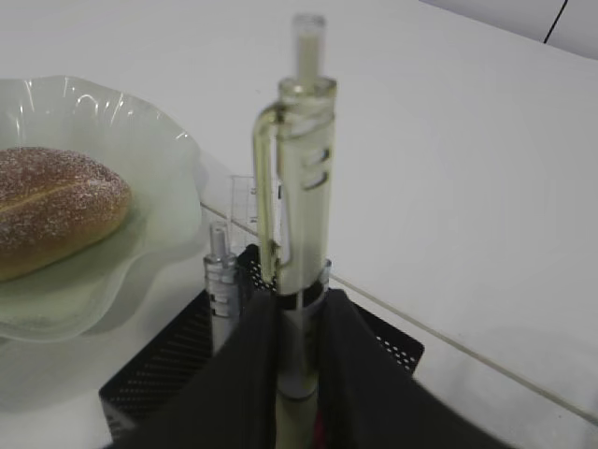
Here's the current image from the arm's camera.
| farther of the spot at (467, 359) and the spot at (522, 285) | the spot at (522, 285) |
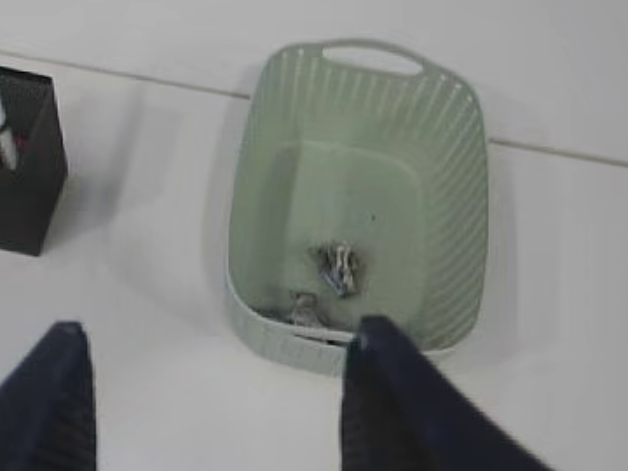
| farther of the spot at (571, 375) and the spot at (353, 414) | the spot at (571, 375) |
